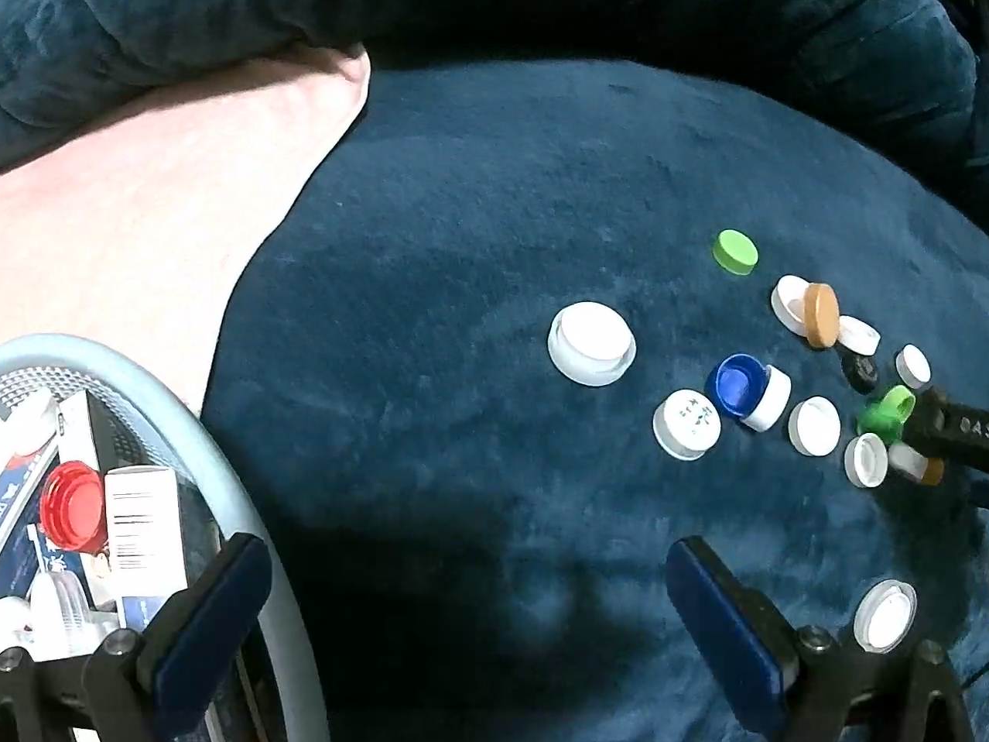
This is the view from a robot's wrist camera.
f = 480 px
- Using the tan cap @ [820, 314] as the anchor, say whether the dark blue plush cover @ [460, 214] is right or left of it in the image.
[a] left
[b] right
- [a] left
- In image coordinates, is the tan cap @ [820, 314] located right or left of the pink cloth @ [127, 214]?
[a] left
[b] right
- [b] right
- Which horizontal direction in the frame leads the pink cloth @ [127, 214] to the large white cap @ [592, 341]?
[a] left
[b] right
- [b] right
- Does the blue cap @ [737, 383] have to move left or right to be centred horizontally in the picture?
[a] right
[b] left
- [b] left
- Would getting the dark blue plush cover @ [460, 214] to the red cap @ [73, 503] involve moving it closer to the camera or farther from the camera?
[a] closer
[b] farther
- [a] closer
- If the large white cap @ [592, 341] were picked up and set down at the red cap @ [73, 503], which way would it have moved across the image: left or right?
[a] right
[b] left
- [b] left
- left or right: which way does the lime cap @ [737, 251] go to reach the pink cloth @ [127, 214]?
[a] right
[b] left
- [b] left
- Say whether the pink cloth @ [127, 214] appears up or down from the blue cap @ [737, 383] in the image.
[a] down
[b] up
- [b] up
